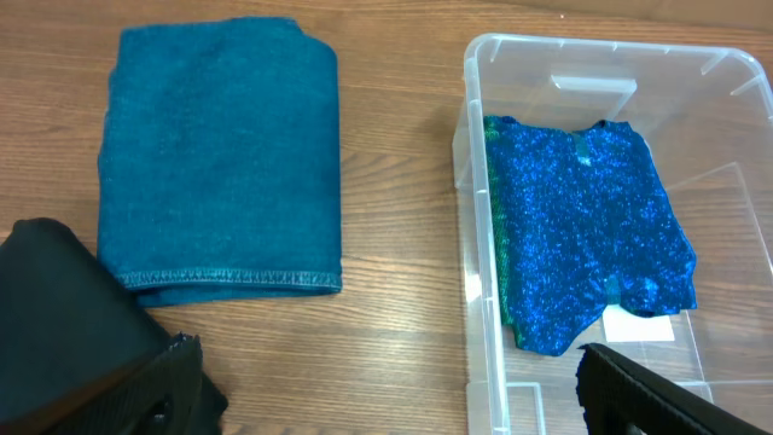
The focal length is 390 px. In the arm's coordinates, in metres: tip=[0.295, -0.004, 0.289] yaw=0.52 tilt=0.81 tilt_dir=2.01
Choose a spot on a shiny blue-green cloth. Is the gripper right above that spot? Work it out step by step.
Shiny blue-green cloth: pixel (594, 249)
Going straight down, the gripper lands at: (359, 361)
Gap right in the image ≈ 0.221 m
Gap up in the image ≈ 0.103 m
Image right, in the arm's axes = (cos(yaw), sin(yaw)) = (cos(0.52), sin(0.52)) = (0.868, 0.497)
Image up, in the arm's axes = (-sin(yaw), cos(yaw)) = (-0.497, 0.868)
Move = gap right × image right + gap up × image up = 0.221 × (0.868, 0.497) + 0.103 × (-0.497, 0.868) = (0.141, 0.199) m
Target = tip + move = (0.295, -0.004) + (0.141, 0.199) = (0.436, 0.195) m
Distance to move = √(0.141² + 0.199²) = 0.244 m
Lined up (within 0.02 m)? 0.244 ≥ 0.02, so no
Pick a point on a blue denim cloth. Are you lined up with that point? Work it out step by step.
Blue denim cloth: pixel (221, 152)
Going straight down, the gripper lands at: (359, 361)
Gap right in the image ≈ -0.137 m
Gap up in the image ≈ 0.182 m
Image right, in the arm's axes = (cos(yaw), sin(yaw)) = (cos(0.52), sin(0.52)) = (0.868, 0.497)
Image up, in the arm's axes = (-sin(yaw), cos(yaw)) = (-0.497, 0.868)
Move = gap right × image right + gap up × image up = -0.137 × (0.868, 0.497) + 0.182 × (-0.497, 0.868) = (-0.209, 0.090) m
Target = tip + move = (0.295, -0.004) + (-0.209, 0.090) = (0.086, 0.086) m
Distance to move = √((-0.209)² + 0.090²) = 0.228 m
Lined up (within 0.02 m)? 0.228 ≥ 0.02, so no
